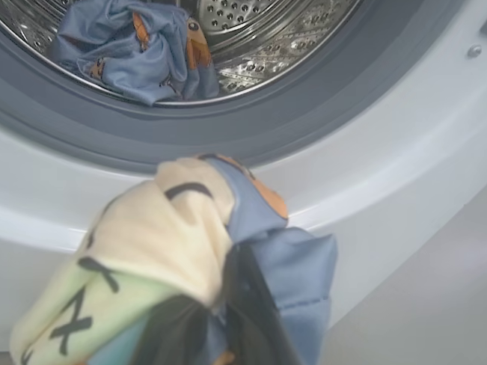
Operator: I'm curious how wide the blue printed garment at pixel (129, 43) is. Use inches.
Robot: I'd say 3.1 in.
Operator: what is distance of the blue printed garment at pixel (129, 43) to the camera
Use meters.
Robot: Depth: 0.297 m.
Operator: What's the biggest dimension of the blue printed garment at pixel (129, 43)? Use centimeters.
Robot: Somewhere around 13.9 cm.
